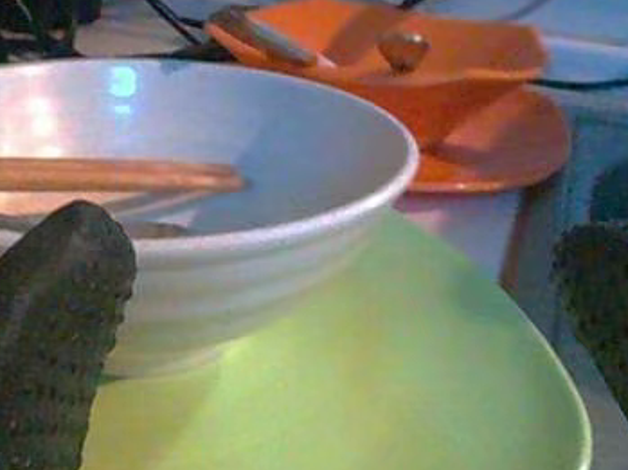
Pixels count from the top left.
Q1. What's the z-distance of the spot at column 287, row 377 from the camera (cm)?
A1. 21.5

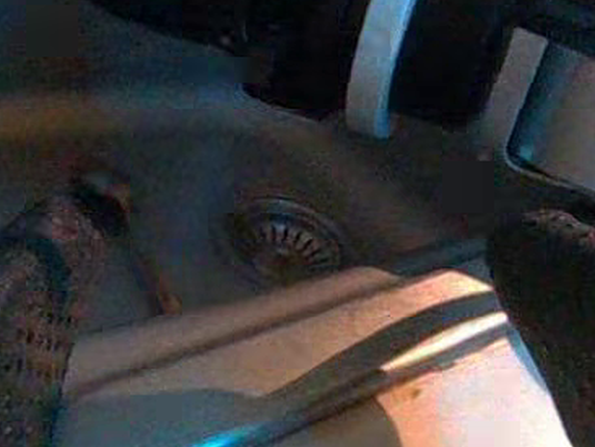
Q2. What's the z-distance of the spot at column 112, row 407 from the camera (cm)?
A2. 10.2

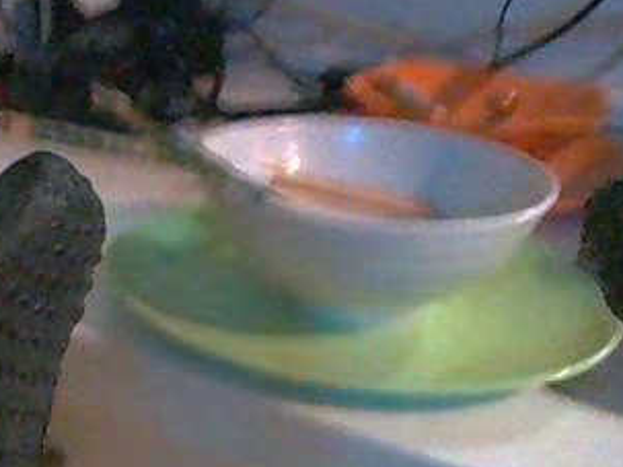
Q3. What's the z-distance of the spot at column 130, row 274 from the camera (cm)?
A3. 38.6

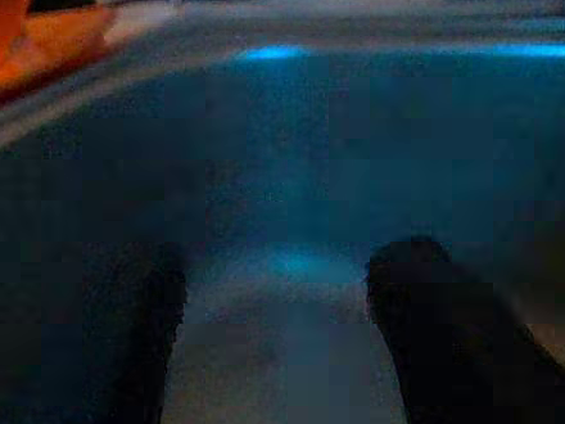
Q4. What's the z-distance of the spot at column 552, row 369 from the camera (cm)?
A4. 7.2

